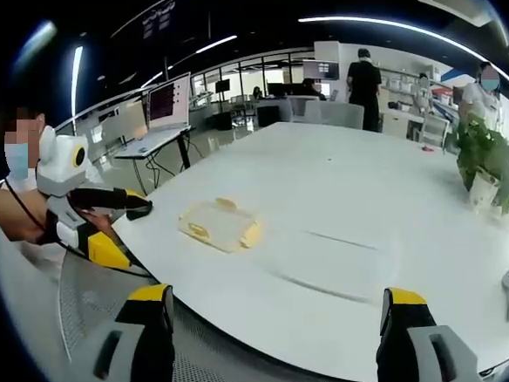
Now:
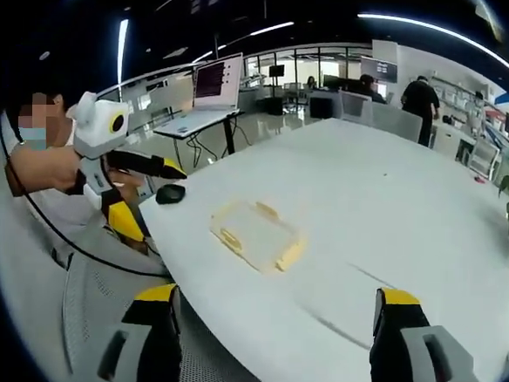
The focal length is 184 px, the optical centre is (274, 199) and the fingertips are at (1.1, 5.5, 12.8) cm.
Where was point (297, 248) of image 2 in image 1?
[257, 227]
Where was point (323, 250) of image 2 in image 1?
[281, 225]
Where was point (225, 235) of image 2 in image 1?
[193, 228]
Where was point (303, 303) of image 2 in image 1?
[271, 270]
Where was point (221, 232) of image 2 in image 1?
[190, 227]
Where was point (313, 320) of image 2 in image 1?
[282, 281]
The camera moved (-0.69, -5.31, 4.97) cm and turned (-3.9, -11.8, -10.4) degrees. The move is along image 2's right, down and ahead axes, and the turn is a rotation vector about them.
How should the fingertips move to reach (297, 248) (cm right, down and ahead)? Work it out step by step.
Match in image 1: (257, 227)
Lens distortion: small
Corrected for the turn = (257, 227) rotated by (3.9, 11.8, 10.4) degrees = (291, 214)
Disparity in y = 214 - 248 = -34 px
Pixels from centre = 214 - 199 = 15 px
Depth = (focal length * move down - pixels from centre * move ahead) / disparity = (184 * (-5.31) - 15 * 4.97) / (-34) = (-977.04 - 74.55) / (-34) = -1051.59 / (-34) = 30.9 cm
Right of the camera ~ 4.0 cm
Down from the camera ~ 8.4 cm
From the fingertips = (right, down, depth) - fingertips = (4.0, 8.4, 30.9) - (1.1, 5.5, 12.8) = (2.9, 2.9, 18.1) cm
Between the fingers? no
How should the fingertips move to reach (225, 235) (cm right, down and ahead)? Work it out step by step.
Match in image 1: (193, 228)
Lens distortion: small
Corrected for the turn = (193, 228) rotated by (3.9, 11.8, 10.4) degrees = (233, 203)
Disparity in y = 203 - 235 = -32 px
Pixels from centre = 203 - 199 = 4 px
Depth = (focal length * move down - pixels from centre * move ahead) / disparity = (184 * (-5.31) - 4 * 4.97) / (-32) = (-977.04 - 19.88) / (-32) = -996.92 / (-32) = 31.2 cm
Right of the camera ~ -8.6 cm
Down from the camera ~ 6.2 cm
From the fingertips = (right, down, depth) - fingertips = (-8.6, 6.2, 31.2) - (1.1, 5.5, 12.8) = (-9.7, 0.7, 18.4) cm
Between the fingers? no
